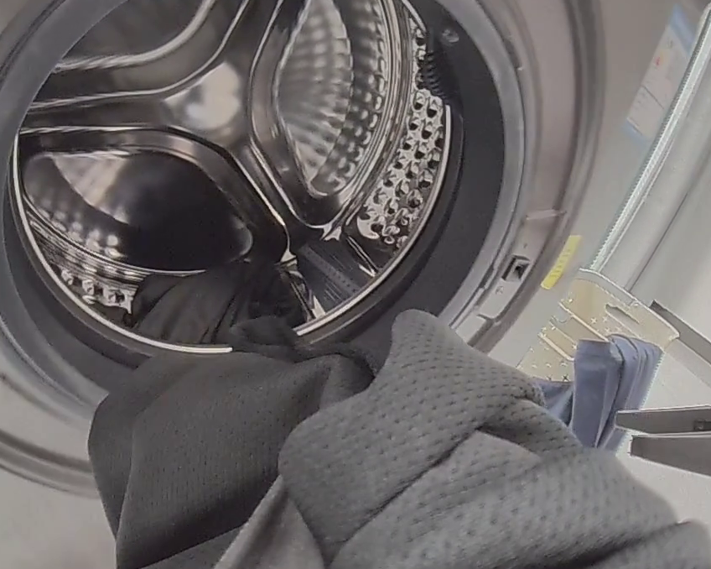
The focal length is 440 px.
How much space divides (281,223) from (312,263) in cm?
8.0

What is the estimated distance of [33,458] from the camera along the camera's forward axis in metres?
0.234

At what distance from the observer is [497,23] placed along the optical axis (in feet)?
0.636

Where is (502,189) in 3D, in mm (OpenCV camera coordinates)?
(97, -60, 272)

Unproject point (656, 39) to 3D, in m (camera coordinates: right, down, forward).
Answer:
(0.227, -0.174, 0.251)

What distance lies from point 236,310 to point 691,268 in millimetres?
2324

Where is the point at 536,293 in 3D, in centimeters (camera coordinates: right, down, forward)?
(15.5, 1.0, 36.1)

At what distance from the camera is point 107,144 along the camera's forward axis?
1.312 ft

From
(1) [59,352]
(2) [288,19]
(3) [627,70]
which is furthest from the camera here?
(2) [288,19]

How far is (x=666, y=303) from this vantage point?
2022 mm

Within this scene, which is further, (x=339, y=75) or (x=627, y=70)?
(x=339, y=75)

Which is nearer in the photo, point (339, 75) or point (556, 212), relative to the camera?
point (556, 212)

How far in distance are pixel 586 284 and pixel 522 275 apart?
737 mm

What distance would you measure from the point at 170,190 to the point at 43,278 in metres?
0.265

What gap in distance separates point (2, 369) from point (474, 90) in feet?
1.018

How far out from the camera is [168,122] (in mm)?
408

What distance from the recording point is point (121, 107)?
37.9cm

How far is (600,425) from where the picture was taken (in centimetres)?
58.1

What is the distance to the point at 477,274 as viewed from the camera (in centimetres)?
31.0

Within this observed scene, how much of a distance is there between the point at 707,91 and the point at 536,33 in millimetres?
2080

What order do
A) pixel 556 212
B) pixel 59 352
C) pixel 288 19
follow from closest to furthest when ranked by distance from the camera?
pixel 59 352 → pixel 556 212 → pixel 288 19

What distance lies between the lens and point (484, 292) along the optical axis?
0.340m

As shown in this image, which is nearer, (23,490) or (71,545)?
(23,490)
